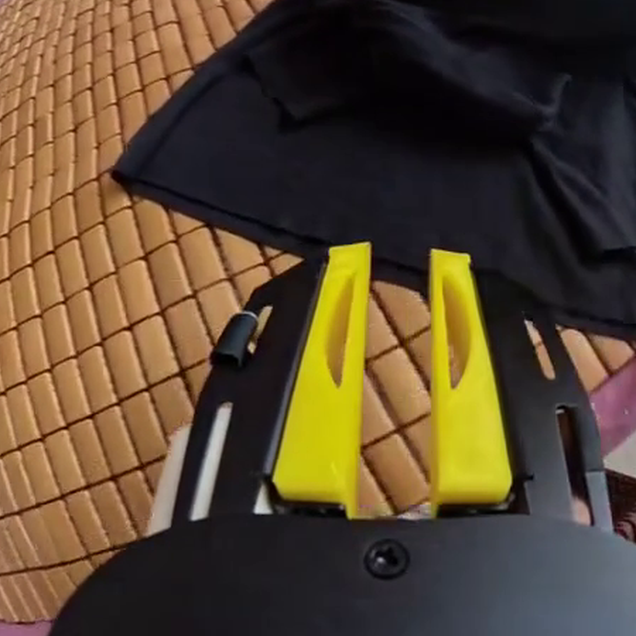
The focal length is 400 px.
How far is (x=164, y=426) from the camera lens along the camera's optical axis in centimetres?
28.2

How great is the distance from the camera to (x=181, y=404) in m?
0.283

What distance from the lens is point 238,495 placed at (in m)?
0.069

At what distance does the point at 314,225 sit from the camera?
293 millimetres

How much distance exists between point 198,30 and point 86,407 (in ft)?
1.343

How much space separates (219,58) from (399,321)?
306 millimetres

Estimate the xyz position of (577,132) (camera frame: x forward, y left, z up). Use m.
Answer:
(0.272, -0.226, 0.160)

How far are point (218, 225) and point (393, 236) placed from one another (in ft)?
0.456

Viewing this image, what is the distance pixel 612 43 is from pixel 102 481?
0.603 meters

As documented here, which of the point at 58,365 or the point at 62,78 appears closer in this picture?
the point at 58,365

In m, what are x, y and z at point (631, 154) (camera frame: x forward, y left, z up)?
(0.262, -0.280, 0.141)

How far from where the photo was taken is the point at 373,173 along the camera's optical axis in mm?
294

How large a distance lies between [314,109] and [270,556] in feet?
1.076

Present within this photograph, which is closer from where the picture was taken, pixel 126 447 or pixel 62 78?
pixel 126 447

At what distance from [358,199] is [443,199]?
65mm

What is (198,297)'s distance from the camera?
0.299m

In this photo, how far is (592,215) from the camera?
0.832ft

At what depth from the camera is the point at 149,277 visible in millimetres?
310

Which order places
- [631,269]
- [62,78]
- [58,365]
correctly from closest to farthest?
[631,269]
[58,365]
[62,78]

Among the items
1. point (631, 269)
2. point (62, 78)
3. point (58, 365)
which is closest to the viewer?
point (631, 269)

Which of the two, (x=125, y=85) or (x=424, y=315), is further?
(x=125, y=85)

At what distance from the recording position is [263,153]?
1.015 feet

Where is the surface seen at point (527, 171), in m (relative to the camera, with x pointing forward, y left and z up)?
(0.274, -0.168, 0.116)
